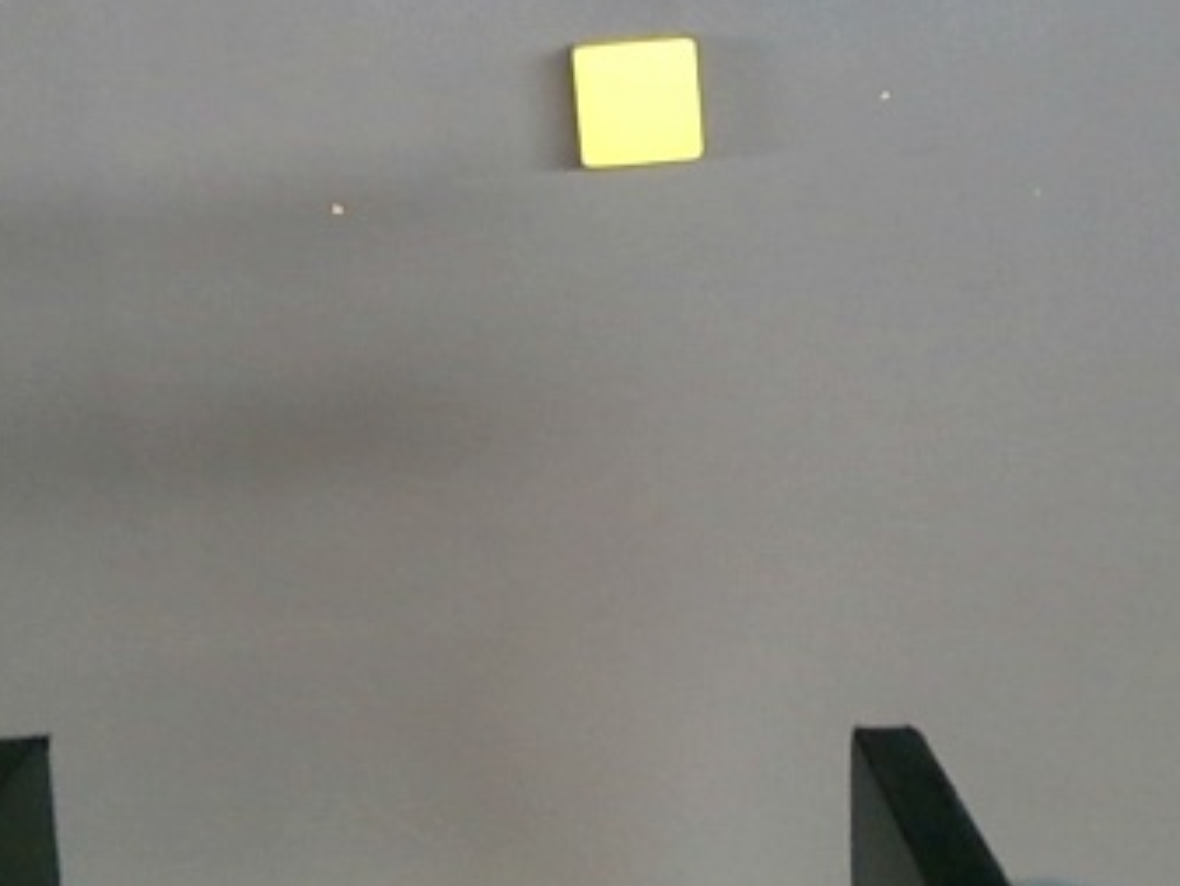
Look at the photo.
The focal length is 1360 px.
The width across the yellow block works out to 49 mm.
